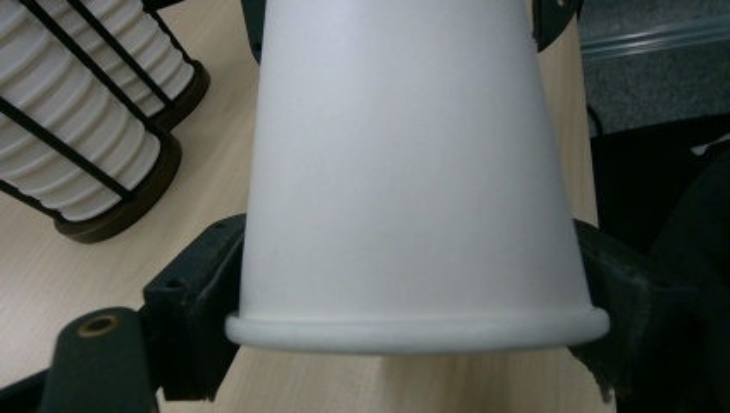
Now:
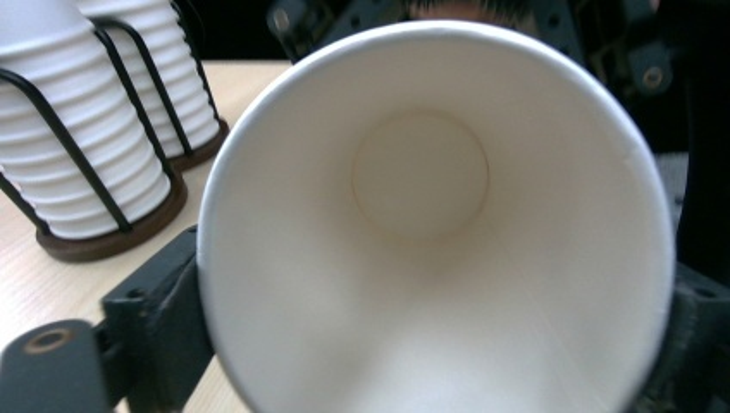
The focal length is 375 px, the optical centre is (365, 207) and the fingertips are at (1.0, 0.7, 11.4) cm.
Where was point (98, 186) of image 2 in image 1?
[83, 163]
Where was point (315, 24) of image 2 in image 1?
out of view
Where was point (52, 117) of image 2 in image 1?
[2, 103]
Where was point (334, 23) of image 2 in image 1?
out of view
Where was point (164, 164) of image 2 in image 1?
[146, 124]
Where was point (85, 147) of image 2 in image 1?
[49, 125]
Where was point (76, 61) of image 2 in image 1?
out of view
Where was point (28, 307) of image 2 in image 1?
[69, 290]
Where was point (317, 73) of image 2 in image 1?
out of view
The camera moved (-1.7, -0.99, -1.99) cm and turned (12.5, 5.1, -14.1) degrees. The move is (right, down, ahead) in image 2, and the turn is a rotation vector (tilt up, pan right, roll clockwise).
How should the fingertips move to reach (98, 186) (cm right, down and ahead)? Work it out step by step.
In image 1: (83, 163)
Lens distortion: small
With the camera's turn undone = (83, 163) rotated by (-12.5, -5.1, 14.1) degrees = (45, 169)
Disparity in x = 45 − 98 = -53 px
Pixels from centre = 45 − 365 = -320 px
Depth = (focal length × move right − pixels from centre × move ahead) / disparity = (375 × (-1.7) − (-320) × (-1.99)) / (-53) = (-637.5 − 636.8) / (-53) = -1274.3 / (-53) = 24.0 cm
Right of the camera ≈ -17.3 cm
Down from the camera ≈ -1.3 cm
From the fingertips = (right, down, depth) − fingertips = (-17.3, -1.3, 24.0) − (1.0, 0.7, 11.4) = (-18.3, -2.0, 12.6) cm
Would the fingertips close on that exact spot? no
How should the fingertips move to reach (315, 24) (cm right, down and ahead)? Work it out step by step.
In image 1: out of view, so can't triangulate
Estimated depth ≈ 10.8 cm
Right of the camera = (x − centre x) × depth / focal length = (315 − 365) × 10.8 / 375 = -1.4 cm
Down from the camera = (y − centre y) × depth / focal length = (24 − 207) × 10.8 / 375 = -5.3 cm
From the fingertips = (right, down, depth) − fingertips = (-1.4, -5.3, 10.8) − (1.0, 0.7, 11.4) = (-2.4, -6.0, -0.6) cm
Would the fingertips close on that exact spot? no
